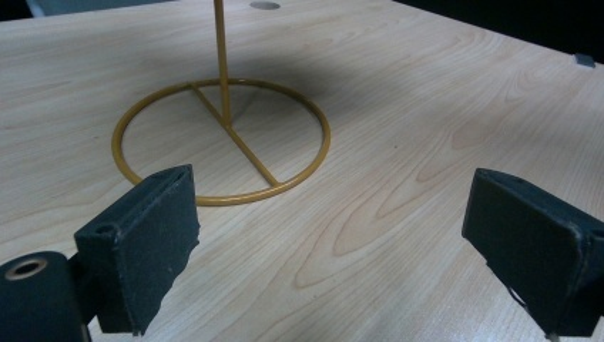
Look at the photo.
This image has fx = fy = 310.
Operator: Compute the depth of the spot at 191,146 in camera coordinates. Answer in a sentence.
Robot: From where the picture was taken, the spot at 191,146 is about 0.223 metres away.
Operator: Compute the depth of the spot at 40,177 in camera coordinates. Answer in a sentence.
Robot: From where the picture was taken, the spot at 40,177 is about 0.189 metres away.
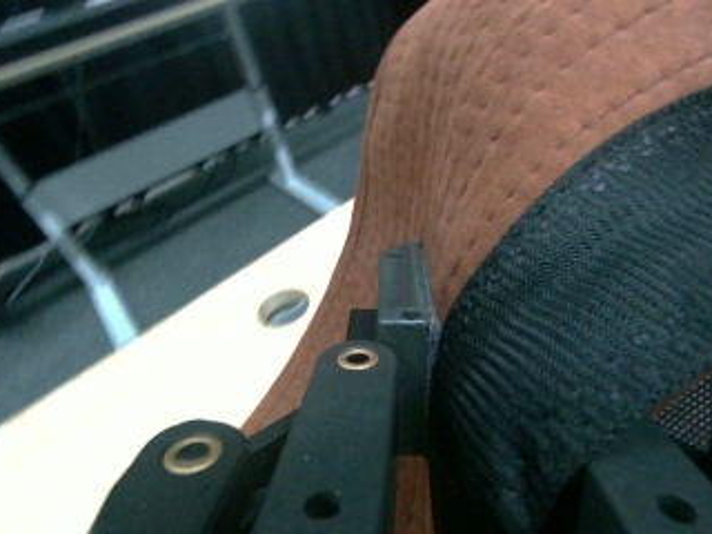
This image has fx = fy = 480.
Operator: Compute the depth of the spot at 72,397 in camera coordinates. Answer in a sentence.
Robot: From where the picture was taken, the spot at 72,397 is about 0.431 metres away.
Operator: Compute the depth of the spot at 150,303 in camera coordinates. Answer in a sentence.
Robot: From where the picture was taken, the spot at 150,303 is about 1.530 metres away.
